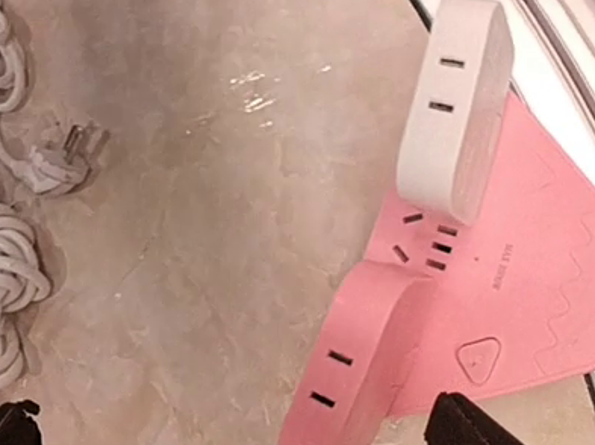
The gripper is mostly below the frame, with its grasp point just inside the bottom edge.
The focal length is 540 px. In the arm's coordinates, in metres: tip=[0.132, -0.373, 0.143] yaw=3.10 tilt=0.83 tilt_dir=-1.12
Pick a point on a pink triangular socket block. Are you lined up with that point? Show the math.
Pink triangular socket block: at (544, 294)
Spot straight below the gripper: (305, 394)
Error right in the picture: about 0.067 m
Error up in the picture: about 0.021 m
Picture right, in the arm's axes = (cos(yaw), sin(yaw)) = (cos(3.10), sin(3.10)) = (-0.999, 0.042)
Picture up, in the arm's axes = (-sin(yaw), cos(yaw)) = (-0.042, -0.999)
Move = error right * picture right + error up * picture up = 0.067 * (-0.999, 0.042) + 0.021 * (-0.042, -0.999) = (-0.068, -0.018) m
New position = tip + move = (0.132, -0.373) + (-0.068, -0.018) = (0.064, -0.391) m
Length of the move = sqrt((-0.068)^2 + (-0.018)^2) = 0.070 m
Lined up (within 0.02 m)? 0.070 >= 0.02, so no
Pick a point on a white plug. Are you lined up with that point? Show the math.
White plug: at (450, 143)
Spot straight below the gripper: (305, 394)
Error right in the picture: about 0.042 m
Error up in the picture: about 0.062 m
Picture right, in the arm's axes = (cos(yaw), sin(yaw)) = (cos(3.10), sin(3.10)) = (-0.999, 0.042)
Picture up, in the arm's axes = (-sin(yaw), cos(yaw)) = (-0.042, -0.999)
Move = error right * picture right + error up * picture up = 0.042 * (-0.999, 0.042) + 0.062 * (-0.042, -0.999) = (-0.045, -0.060) m
New position = tip + move = (0.132, -0.373) + (-0.045, -0.060) = (0.087, -0.433) m
Length of the move = sqrt((-0.045)^2 + (-0.060)^2) = 0.075 m
Lined up (within 0.02 m)? 0.075 >= 0.02, so no
